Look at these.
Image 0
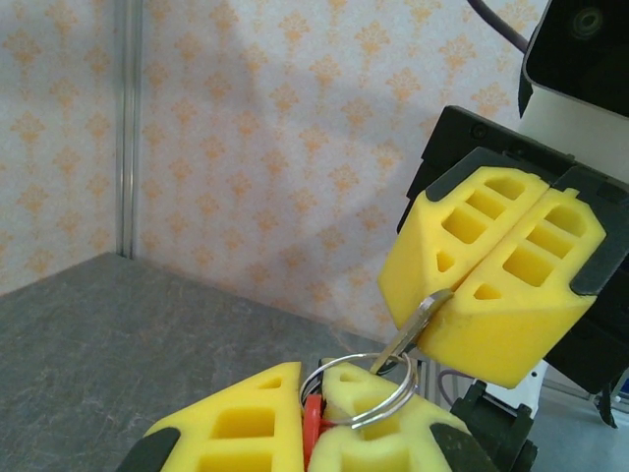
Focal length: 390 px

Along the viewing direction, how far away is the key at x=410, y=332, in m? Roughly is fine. 0.09
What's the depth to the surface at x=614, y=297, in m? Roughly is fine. 0.13
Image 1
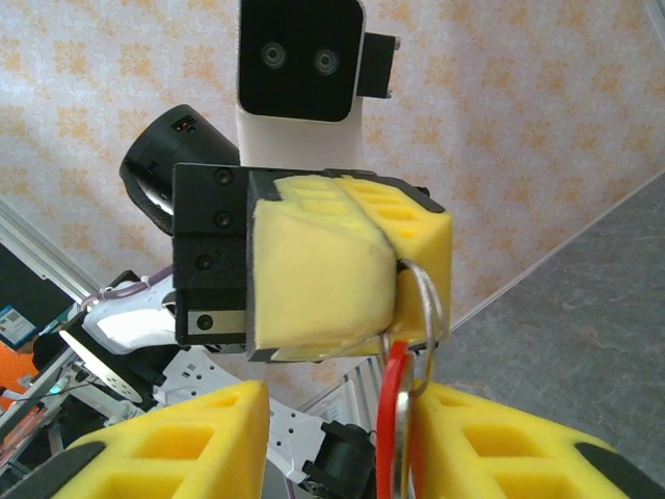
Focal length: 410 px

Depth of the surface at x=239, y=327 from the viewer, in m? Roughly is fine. 0.15
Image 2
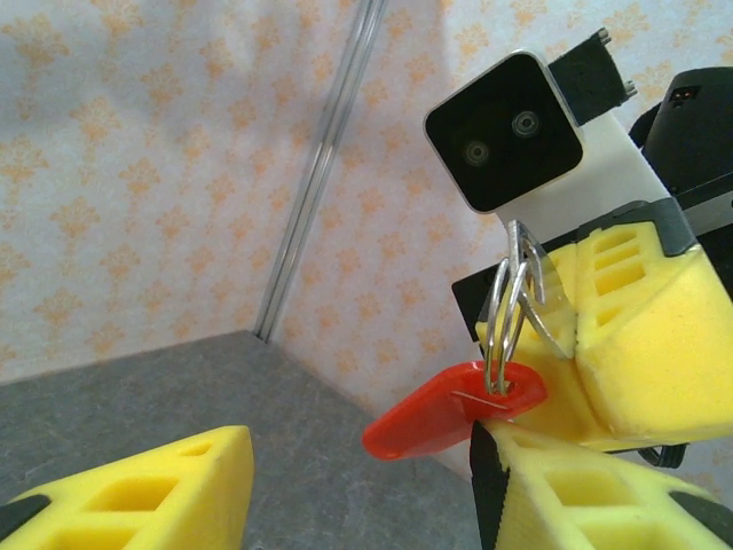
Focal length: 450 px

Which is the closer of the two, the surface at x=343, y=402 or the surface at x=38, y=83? surface at x=38, y=83
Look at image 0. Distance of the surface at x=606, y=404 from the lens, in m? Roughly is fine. 0.63
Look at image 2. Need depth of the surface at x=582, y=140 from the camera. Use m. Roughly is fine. 0.14
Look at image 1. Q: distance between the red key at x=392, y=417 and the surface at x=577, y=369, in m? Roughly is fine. 0.51
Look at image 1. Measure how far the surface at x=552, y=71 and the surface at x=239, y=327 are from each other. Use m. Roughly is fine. 0.71
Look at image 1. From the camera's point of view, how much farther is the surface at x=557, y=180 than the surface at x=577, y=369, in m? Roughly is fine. 0.23
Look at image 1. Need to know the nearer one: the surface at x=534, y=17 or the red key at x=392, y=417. red key at x=392, y=417
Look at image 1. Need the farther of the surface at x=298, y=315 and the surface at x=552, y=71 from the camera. surface at x=552, y=71
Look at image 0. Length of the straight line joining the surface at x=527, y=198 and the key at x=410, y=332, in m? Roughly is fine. 0.06
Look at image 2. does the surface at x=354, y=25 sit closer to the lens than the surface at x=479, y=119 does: No.
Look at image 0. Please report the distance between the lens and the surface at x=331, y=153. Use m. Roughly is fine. 0.73
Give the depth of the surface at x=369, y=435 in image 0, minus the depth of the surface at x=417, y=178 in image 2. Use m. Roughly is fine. -0.73
